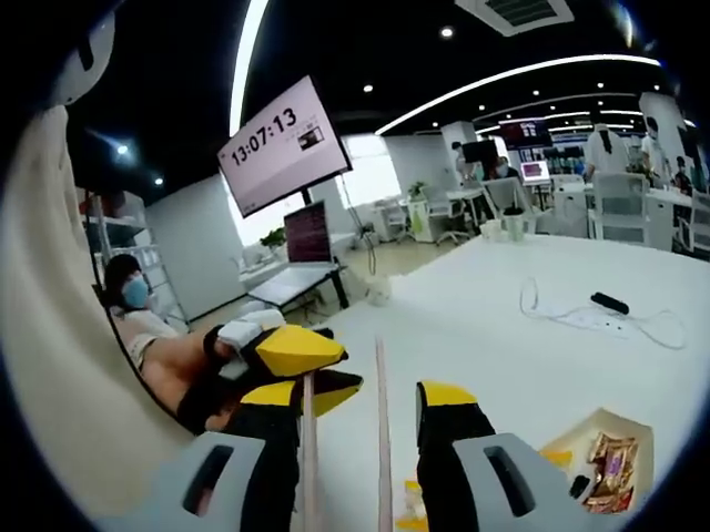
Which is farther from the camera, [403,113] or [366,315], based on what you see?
[403,113]

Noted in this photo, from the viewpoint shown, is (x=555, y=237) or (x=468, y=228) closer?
(x=555, y=237)

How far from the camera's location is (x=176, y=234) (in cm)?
329.0

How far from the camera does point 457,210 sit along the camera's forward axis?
3343 mm

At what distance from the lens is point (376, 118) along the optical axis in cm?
396.6

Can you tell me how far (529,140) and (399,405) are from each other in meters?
2.865

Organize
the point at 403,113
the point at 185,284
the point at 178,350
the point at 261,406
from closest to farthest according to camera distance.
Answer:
the point at 261,406 → the point at 178,350 → the point at 185,284 → the point at 403,113

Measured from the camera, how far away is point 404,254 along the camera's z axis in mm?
3702

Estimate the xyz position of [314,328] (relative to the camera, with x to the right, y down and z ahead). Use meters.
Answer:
(-0.132, 0.161, 0.679)

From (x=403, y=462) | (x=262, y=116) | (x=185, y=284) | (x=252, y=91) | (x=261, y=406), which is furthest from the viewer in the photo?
(x=185, y=284)

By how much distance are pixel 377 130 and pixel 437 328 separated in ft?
17.722

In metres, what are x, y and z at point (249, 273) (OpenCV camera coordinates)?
(-1.050, -0.015, 2.079)

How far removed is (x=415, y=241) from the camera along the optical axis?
4259mm

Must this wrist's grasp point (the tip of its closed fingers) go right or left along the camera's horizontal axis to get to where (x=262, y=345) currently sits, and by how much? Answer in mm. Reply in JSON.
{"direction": "left", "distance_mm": 65}

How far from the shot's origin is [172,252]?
327.5 cm

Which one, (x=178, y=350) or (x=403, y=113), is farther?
(x=403, y=113)

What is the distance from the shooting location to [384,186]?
16.162ft

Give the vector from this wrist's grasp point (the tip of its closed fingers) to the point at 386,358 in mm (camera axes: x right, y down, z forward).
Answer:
(47, 119, 337)

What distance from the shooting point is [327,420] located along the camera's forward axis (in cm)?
34.5

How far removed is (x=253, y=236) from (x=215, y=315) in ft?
5.233

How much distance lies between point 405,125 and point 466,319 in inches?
226.51

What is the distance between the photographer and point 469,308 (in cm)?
53.0

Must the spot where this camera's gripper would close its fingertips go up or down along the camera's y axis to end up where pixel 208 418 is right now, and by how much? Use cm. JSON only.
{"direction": "down", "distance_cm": 6.7}

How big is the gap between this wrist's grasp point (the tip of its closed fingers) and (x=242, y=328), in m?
0.093

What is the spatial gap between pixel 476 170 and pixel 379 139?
2499 mm

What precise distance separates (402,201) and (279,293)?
4027 millimetres

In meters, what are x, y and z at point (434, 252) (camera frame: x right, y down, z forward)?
(1.134, -0.341, 3.392)
